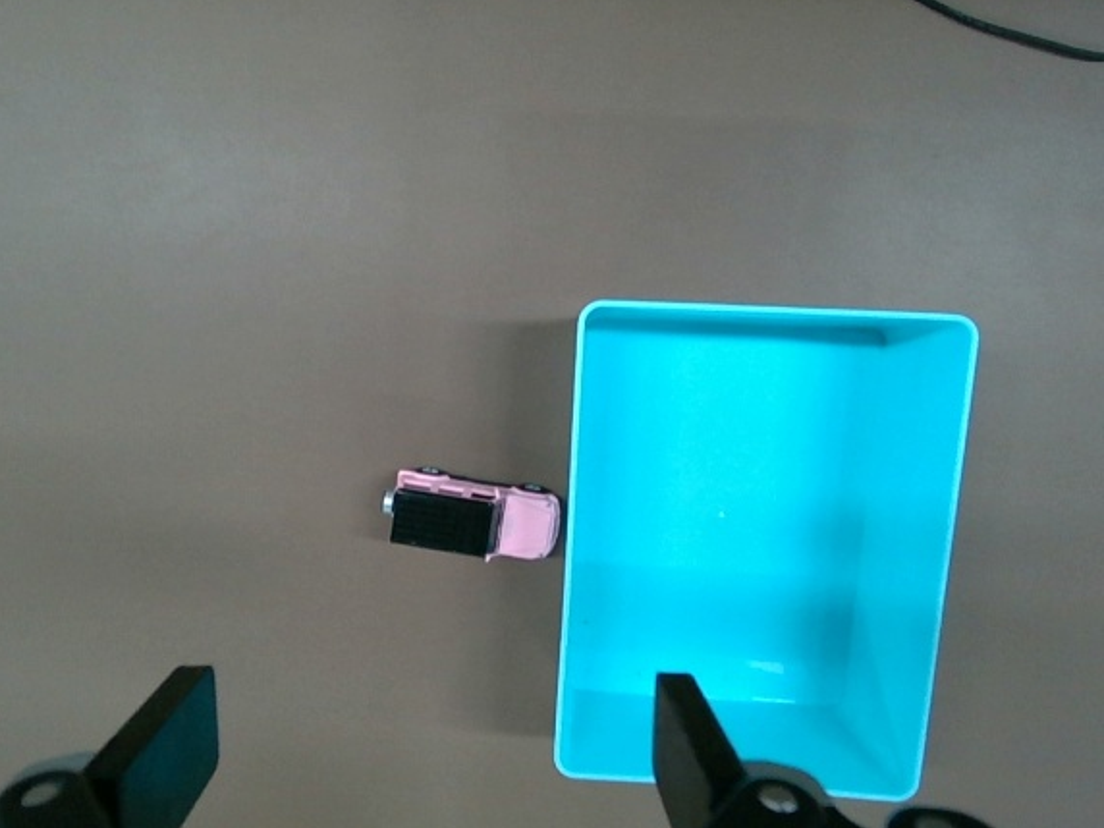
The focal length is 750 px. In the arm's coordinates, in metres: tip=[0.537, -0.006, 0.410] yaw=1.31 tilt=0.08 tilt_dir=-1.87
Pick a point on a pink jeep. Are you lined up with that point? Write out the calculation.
Pink jeep: at (444, 512)
Spot straight below the gripper: (516, 431)
Gap right in the picture ≈ -0.049 m
Gap up in the picture ≈ -0.051 m
Picture right, in the arm's axes = (cos(yaw), sin(yaw)) = (cos(1.31), sin(1.31)) = (0.258, 0.966)
Picture up, in the arm's axes = (-sin(yaw), cos(yaw)) = (-0.966, 0.258)
Move = gap right * picture right + gap up * picture up = -0.049 * (0.258, 0.966) + (-0.051) * (-0.966, 0.258) = (0.037, -0.060) m
Target = tip + move = (0.537, -0.006) + (0.037, -0.060) = (0.574, -0.066) m
Length of the move = sqrt(0.037^2 + (-0.060)^2) = 0.070 m
Lined up (within 0.02 m)? 0.070 >= 0.02, so no
